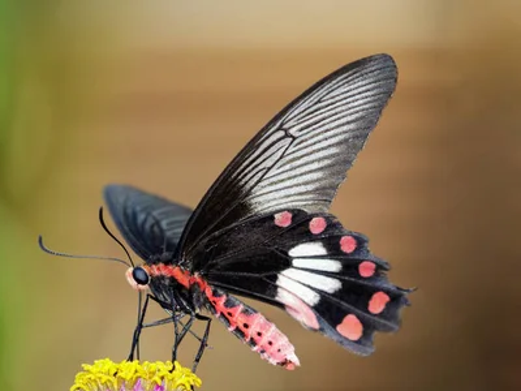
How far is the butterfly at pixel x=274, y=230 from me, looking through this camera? The depth of the butterfly at pixel x=274, y=230 is 24.0 centimetres.
